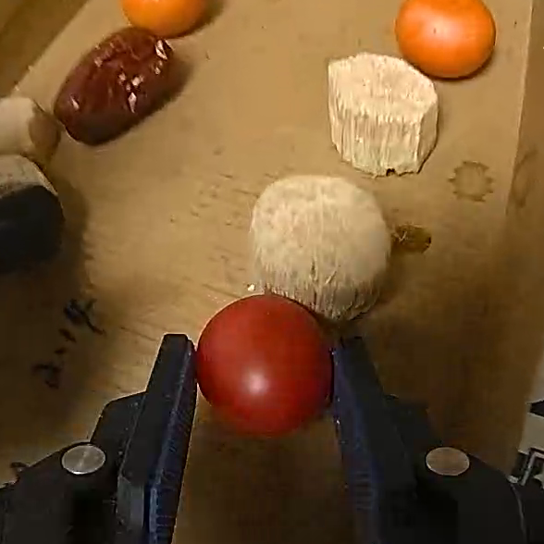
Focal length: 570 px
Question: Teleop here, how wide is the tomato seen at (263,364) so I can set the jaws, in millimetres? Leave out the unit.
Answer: 27

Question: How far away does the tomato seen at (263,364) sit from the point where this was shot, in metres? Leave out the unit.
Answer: 0.107

